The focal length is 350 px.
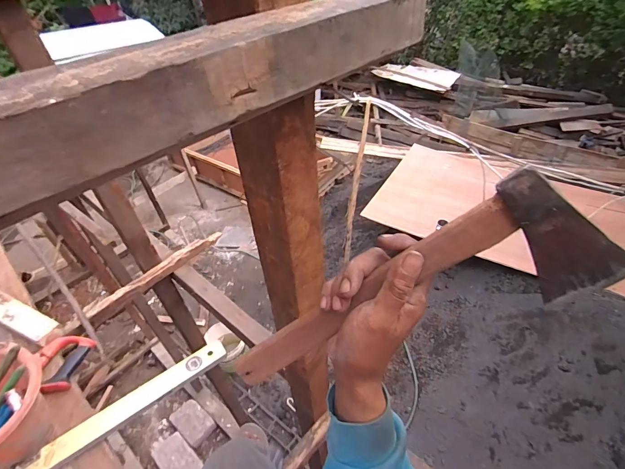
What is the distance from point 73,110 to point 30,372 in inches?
29.90

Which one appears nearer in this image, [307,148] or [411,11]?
[411,11]

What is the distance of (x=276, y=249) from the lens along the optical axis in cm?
43.5

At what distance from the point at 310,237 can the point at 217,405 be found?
8.592ft

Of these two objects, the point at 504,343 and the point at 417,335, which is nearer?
the point at 504,343

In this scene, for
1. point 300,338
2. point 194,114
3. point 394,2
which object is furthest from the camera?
point 300,338

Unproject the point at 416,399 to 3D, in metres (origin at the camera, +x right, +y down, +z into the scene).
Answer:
(0.675, 1.059, 2.208)

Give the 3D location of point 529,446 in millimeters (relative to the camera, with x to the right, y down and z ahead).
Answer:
(1116, 1089, 1704)

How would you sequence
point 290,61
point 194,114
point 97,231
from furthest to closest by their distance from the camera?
1. point 97,231
2. point 290,61
3. point 194,114

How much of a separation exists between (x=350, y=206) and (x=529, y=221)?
2262 mm

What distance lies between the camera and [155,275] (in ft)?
3.70

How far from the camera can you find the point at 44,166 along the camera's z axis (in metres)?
0.17

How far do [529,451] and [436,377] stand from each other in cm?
62.1

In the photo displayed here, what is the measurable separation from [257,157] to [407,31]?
18.0 centimetres

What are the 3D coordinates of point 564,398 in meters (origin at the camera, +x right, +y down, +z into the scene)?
(1.302, 0.849, 1.697)

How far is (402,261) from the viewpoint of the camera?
26.3cm

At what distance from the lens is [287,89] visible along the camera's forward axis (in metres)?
0.24

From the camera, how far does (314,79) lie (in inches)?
10.04

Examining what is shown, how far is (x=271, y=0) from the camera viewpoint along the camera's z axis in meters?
0.26

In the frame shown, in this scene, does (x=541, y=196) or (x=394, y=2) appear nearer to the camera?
(x=541, y=196)

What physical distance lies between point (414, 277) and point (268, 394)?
9.008ft

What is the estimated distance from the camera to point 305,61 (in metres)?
0.24

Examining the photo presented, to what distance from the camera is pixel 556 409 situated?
1694mm
